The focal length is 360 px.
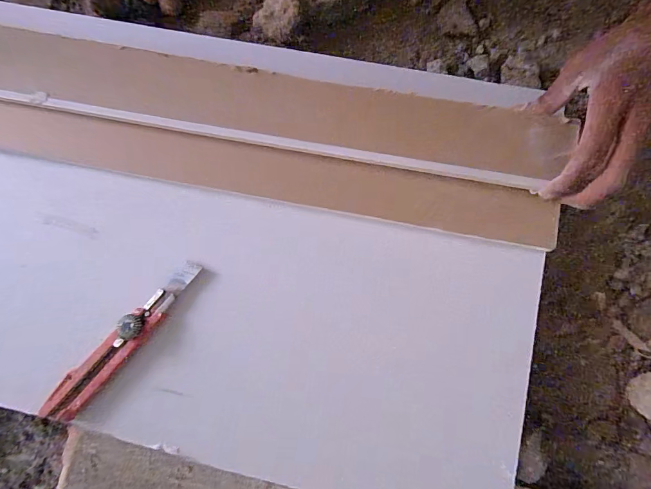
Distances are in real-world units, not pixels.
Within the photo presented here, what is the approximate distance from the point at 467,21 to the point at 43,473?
0.635 m

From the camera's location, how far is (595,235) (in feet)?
1.223

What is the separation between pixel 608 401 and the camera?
13.63 inches

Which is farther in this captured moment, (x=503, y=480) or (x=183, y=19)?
(x=183, y=19)

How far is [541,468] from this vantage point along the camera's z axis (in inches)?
12.42

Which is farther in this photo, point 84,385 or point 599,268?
point 599,268

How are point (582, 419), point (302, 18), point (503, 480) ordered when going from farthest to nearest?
point (302, 18), point (582, 419), point (503, 480)

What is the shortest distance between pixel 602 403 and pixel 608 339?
6.1 cm

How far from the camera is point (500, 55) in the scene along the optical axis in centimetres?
39.7

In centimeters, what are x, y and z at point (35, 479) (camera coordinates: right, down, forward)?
(-27.7, 22.4, 34.2)

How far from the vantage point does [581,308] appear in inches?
14.41

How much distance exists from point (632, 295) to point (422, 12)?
370mm

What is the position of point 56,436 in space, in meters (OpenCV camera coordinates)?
(-0.261, 0.186, 0.348)

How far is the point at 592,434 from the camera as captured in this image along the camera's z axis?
33.8cm

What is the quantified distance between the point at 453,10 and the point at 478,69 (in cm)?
7.2

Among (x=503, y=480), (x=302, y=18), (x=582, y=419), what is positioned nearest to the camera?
(x=503, y=480)

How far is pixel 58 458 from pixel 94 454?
53 millimetres

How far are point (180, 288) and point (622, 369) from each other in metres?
0.430

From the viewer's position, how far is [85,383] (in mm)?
317

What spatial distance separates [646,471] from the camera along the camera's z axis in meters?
0.332

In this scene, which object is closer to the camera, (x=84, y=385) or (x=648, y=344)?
(x=84, y=385)

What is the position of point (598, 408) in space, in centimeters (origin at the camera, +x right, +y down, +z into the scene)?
(25.9, 15.6, 34.4)

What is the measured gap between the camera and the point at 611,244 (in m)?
0.372
